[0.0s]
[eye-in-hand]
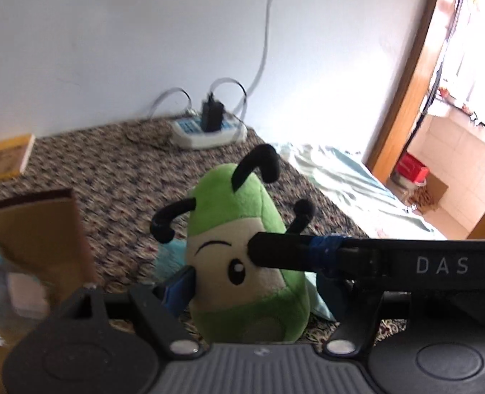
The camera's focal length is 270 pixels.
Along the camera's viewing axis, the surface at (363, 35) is 84.8 centimeters out.
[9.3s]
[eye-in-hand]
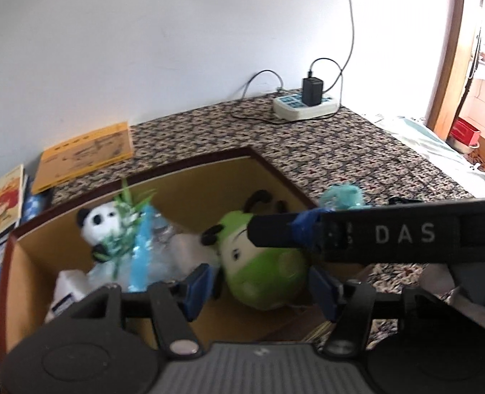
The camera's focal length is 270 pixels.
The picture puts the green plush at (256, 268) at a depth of 23.9 centimeters.
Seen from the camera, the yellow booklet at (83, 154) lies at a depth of 52.9 centimeters.
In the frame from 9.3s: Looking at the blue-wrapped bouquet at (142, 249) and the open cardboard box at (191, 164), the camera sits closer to the blue-wrapped bouquet.
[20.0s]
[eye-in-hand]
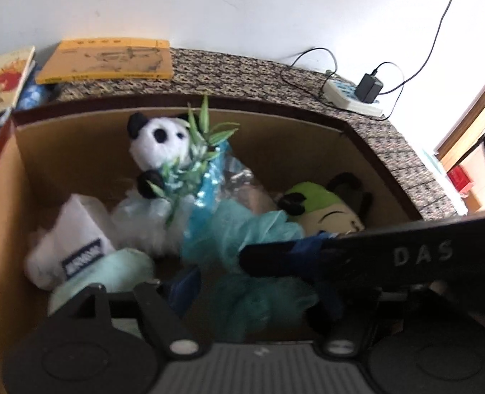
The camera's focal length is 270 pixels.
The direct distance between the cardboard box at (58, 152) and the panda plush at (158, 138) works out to 8.9 centimeters.
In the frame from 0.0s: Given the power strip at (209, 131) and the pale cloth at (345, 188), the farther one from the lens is the pale cloth.
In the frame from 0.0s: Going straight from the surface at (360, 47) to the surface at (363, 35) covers 5.6 centimeters.
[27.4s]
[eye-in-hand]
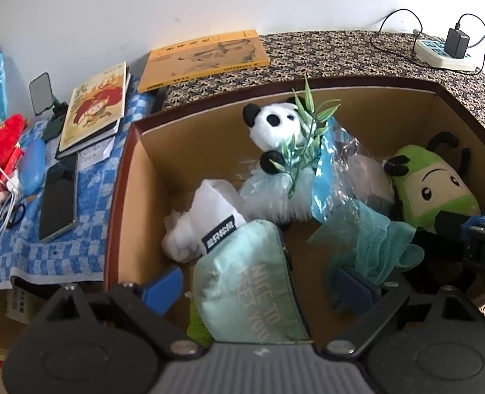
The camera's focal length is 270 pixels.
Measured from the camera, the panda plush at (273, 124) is 20.9 centimeters away.
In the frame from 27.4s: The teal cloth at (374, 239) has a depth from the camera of 16.1 centimeters.
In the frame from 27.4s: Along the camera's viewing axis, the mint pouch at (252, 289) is 17.6 centimeters out.
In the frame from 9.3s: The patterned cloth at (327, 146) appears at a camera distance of 53.5 centimeters.
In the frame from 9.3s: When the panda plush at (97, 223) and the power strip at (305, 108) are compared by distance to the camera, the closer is the panda plush.
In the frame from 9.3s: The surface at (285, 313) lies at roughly 26.6 centimeters from the camera.
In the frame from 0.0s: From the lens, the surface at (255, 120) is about 88.5 centimeters away.
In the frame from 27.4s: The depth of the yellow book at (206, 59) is 47.9 centimeters.
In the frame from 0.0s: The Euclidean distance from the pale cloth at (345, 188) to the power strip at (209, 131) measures 46.7 centimeters.
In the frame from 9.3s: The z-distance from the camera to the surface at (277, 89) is 78.2 centimeters.
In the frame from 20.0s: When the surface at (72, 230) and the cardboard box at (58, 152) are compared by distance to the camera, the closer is the surface at (72, 230).
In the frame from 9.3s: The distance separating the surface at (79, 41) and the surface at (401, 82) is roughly 124.7 centimeters.
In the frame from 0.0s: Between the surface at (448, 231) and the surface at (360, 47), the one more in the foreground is the surface at (360, 47).
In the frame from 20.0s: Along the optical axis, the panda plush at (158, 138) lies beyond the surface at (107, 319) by 10.3 centimeters.
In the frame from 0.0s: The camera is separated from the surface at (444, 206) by 210.0 centimeters.
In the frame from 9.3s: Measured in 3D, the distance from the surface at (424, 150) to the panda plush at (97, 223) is 94.5 centimeters.
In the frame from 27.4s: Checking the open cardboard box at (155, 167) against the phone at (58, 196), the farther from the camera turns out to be the phone.
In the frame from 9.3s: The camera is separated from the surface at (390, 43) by 83.1 centimeters.
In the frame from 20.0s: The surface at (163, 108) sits 19.4 centimeters from the camera.
